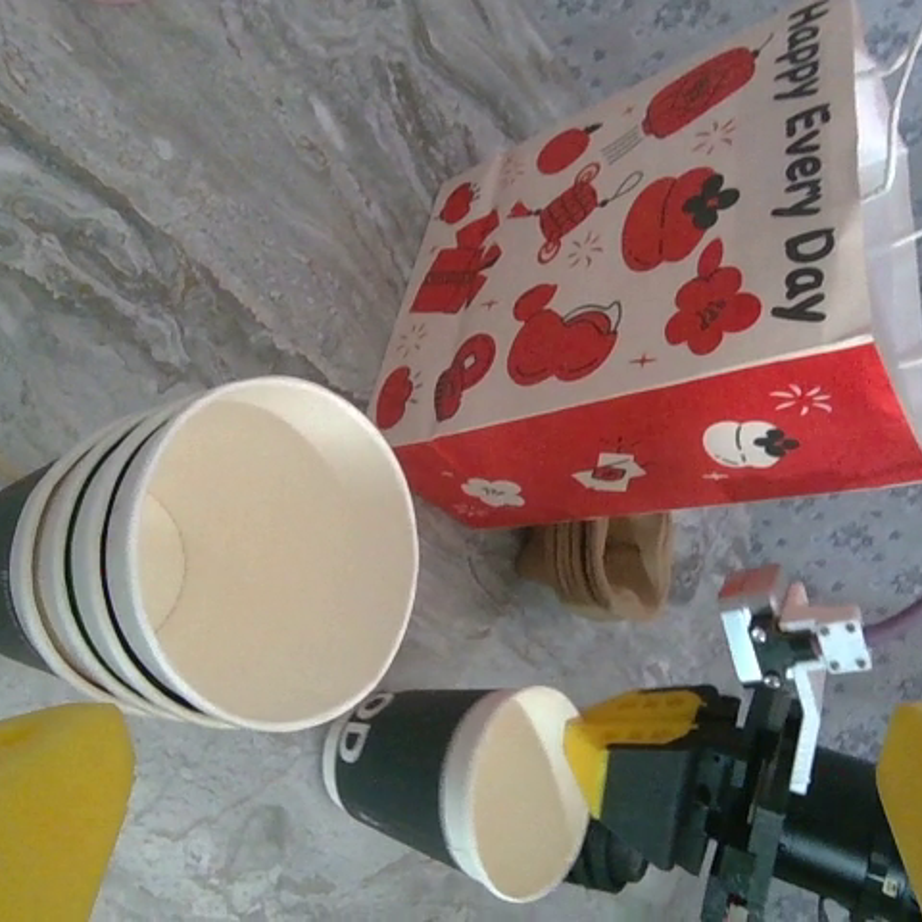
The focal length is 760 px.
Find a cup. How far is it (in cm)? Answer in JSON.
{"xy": [448, 776], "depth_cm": 29.9}
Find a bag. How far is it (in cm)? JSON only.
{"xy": [657, 291], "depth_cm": 32.9}
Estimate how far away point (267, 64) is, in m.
0.406
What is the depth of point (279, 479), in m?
0.233
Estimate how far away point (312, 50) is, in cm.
43.2
